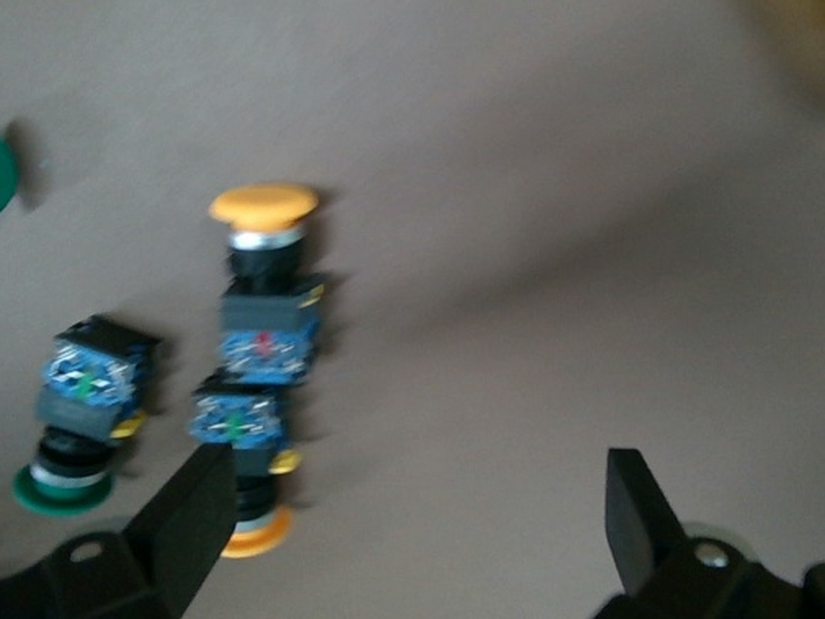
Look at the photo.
Input: From the camera's own point of view, is the yellow button at pixel (258, 206) toward its right or left? Format: JSON
Output: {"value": "left"}
Input: When the gripper slides sideways to push the yellow button at pixel (258, 206), which side of the gripper trails, right or left, from the camera's view? Format: JSON
Output: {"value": "right"}
